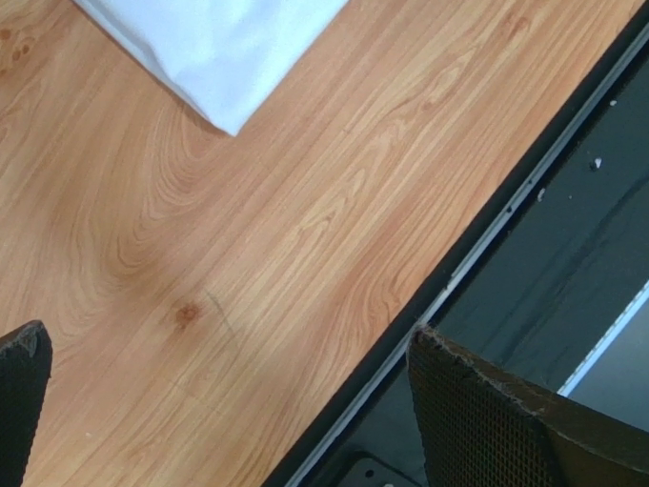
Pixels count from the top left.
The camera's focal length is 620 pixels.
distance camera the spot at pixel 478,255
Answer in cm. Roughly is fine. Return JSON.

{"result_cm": 42}

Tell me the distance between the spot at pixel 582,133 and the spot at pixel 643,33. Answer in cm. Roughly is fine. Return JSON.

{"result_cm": 7}

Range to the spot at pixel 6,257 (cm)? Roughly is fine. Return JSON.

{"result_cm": 31}

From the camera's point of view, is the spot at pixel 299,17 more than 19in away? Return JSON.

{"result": false}

